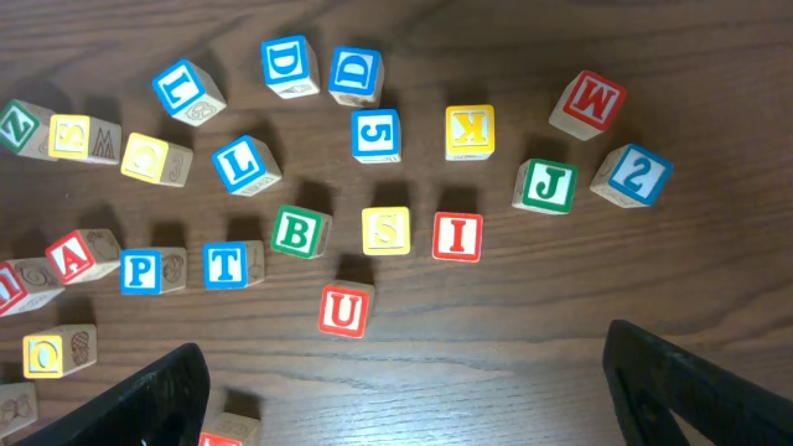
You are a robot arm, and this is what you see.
[request] If you stretched a string from the yellow block at <387, 221> straight to the yellow-edged block at <468, 118>, how long would it be in inches?
[reply] 3.3 inches or so.
[request] Let's figure out how wide the yellow-edged block at <468, 118> is. (in inches)
[reply] I'd put it at 1.2 inches.
[request] How wide do my fingers need to spread to hold the yellow block at <387, 221> in inches?
[reply] roughly 1.2 inches
[request] How much distance separates the camera from the yellow-edged block at <468, 118> in inches?
[reply] Looks like 10.0 inches.
